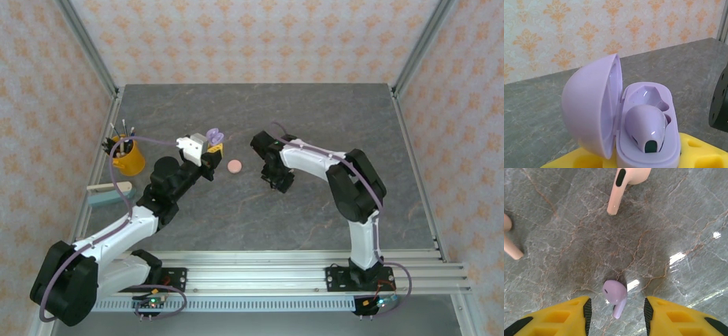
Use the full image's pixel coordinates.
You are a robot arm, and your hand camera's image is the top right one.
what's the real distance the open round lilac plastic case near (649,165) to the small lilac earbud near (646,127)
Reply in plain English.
The segment joining the open round lilac plastic case near (649,165) and the small lilac earbud near (646,127) has a length of 0.4 inches.
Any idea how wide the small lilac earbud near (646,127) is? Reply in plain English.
Measured across, the small lilac earbud near (646,127) comes to 0.5 inches.
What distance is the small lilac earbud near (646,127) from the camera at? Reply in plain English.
The camera depth at the small lilac earbud near (646,127) is 2.4 inches.
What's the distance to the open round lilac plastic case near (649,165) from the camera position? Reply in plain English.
The open round lilac plastic case near (649,165) has a depth from the camera of 2.3 inches.
